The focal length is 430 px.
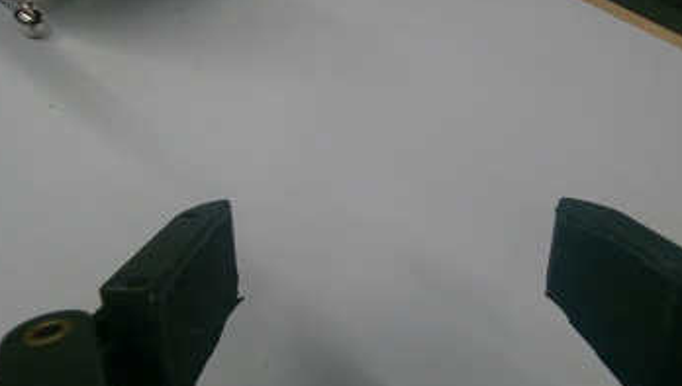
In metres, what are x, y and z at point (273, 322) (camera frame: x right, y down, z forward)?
(-0.021, 0.040, 0.133)

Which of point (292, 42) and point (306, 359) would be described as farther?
point (292, 42)

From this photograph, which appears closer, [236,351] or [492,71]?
[236,351]

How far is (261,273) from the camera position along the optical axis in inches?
5.61

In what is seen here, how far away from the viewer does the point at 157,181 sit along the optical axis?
156 mm

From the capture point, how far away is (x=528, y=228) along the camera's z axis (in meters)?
0.18

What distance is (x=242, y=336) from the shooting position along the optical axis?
0.13 meters

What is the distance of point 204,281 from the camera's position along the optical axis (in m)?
0.08

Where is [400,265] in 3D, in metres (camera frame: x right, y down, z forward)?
(0.022, 0.027, 0.156)

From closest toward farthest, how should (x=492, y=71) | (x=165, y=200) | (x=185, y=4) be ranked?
(x=165, y=200), (x=185, y=4), (x=492, y=71)

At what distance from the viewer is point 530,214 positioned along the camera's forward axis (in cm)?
18.9

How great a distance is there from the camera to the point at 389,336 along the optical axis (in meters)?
0.14

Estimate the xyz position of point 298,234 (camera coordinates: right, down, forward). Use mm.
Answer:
(-15, 15, 155)

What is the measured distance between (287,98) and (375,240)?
81 mm

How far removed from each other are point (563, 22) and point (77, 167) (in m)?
0.35

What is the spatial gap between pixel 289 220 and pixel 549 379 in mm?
106

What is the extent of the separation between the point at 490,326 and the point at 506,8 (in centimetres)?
26.4

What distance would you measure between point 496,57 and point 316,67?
125 mm

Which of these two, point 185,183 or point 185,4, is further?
point 185,4

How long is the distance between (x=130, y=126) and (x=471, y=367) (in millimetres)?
154

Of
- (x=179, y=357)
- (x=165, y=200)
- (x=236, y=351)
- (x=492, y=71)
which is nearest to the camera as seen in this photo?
(x=179, y=357)

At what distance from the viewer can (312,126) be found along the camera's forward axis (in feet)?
0.63

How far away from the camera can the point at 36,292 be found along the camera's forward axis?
4.87 inches
